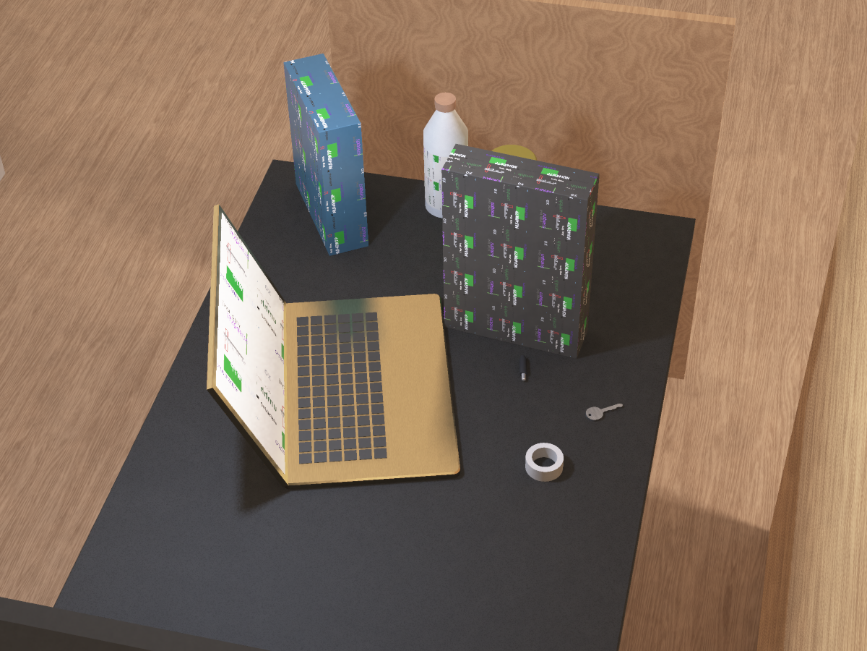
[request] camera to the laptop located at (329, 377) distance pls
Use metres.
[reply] 2.05 m.
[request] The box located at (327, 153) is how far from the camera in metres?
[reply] 2.11 m.
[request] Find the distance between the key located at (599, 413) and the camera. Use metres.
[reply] 2.01 m.
